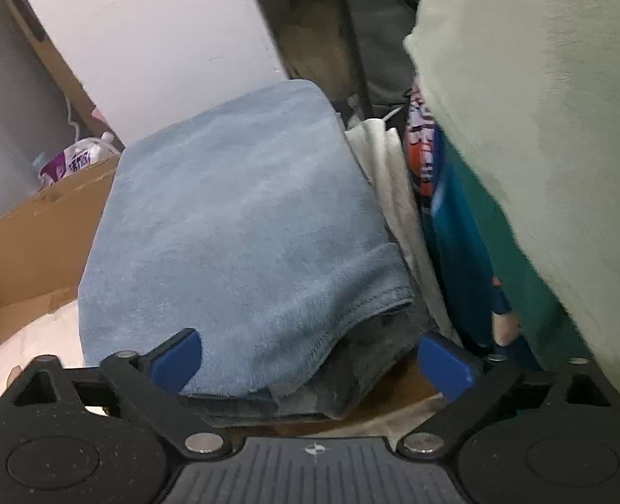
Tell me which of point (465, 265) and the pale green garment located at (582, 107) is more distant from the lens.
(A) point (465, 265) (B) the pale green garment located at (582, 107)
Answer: (A) point (465, 265)
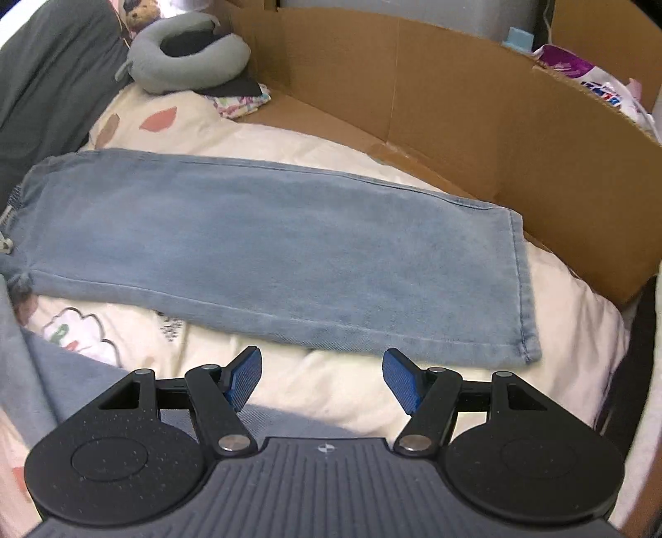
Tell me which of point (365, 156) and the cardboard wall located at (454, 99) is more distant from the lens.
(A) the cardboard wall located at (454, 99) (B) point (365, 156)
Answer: (B) point (365, 156)
